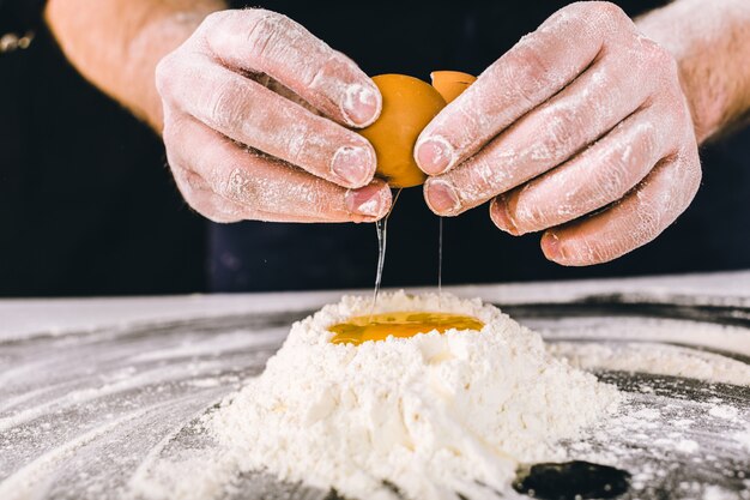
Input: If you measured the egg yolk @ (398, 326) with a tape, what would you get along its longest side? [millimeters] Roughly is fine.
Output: 60mm or so.
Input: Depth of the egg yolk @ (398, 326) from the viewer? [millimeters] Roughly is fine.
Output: Estimated at 421mm.
